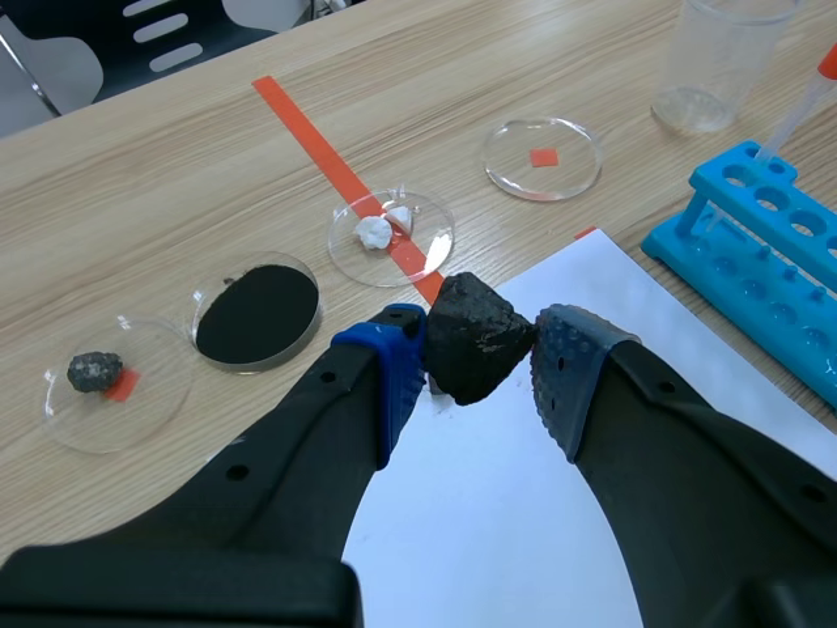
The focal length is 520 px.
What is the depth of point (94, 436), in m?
0.30
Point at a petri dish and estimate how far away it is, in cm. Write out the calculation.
Position in the image: (544, 157)
Edge pixels: (483, 159), (602, 159)
Size in the image = 602 - 483 = 119 px
Actual size ≈ 9.4 cm
Depth = focal length × actual size / size in the image = 520 × 9.4 / 119 = 41.1 cm
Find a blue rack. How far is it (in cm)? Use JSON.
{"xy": [786, 310], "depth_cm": 31.0}
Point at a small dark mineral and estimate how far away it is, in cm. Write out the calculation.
Position in the image: (94, 372)
Edge pixels: (94, 352), (94, 390)
Size in the image = 390 - 352 = 38 px
Actual size ≈ 2.3 cm
Depth = focal length × actual size / size in the image = 520 × 2.3 / 38 = 31.5 cm
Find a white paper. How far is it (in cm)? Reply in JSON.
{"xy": [480, 530], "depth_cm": 26.3}
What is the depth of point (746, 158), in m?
0.29
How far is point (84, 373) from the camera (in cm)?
30.1
